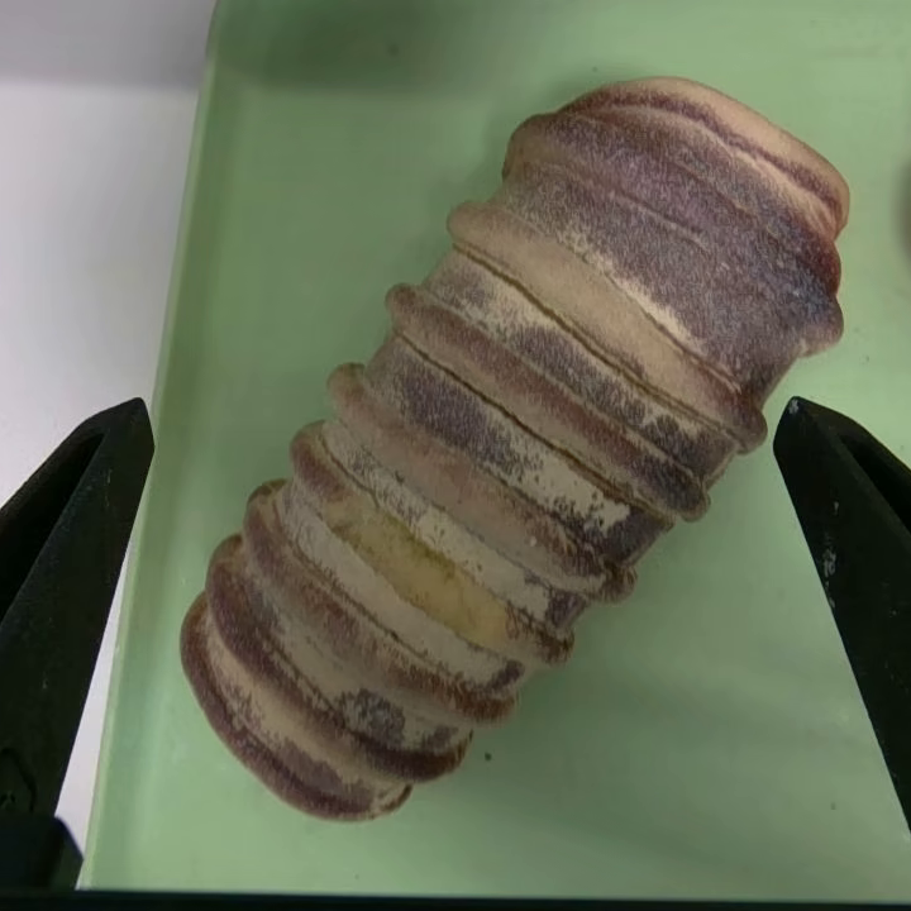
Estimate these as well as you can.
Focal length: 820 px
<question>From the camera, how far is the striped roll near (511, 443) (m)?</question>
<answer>About 0.137 metres.</answer>
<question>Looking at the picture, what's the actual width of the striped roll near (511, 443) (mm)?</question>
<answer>About 60 millimetres.</answer>
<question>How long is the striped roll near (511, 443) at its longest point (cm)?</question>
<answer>About 14.9 centimetres.</answer>
